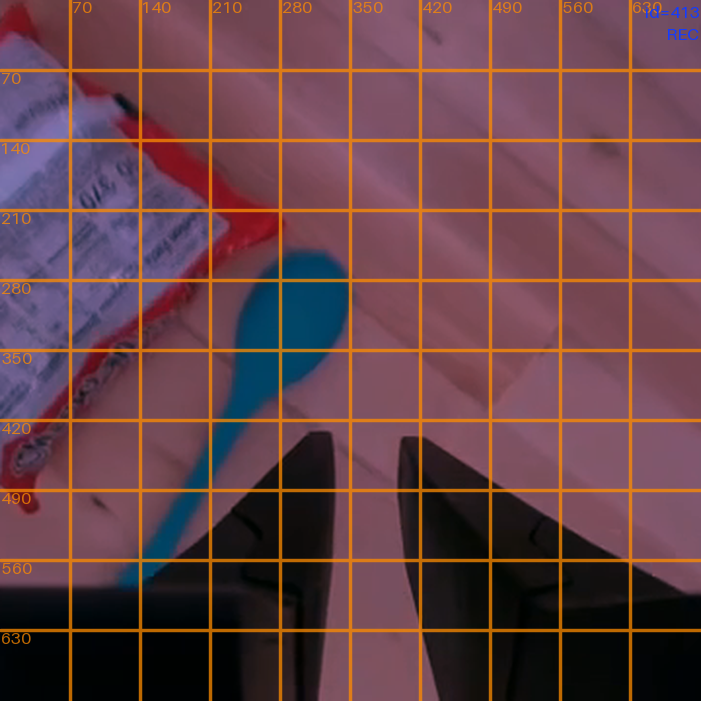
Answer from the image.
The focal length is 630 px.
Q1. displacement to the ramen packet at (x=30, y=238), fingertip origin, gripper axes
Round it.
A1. left: 10 centimetres, up: 2 centimetres, forward: 10 centimetres

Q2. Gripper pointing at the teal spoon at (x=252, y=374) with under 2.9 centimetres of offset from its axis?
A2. no

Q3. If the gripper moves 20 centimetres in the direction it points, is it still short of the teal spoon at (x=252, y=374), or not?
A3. no

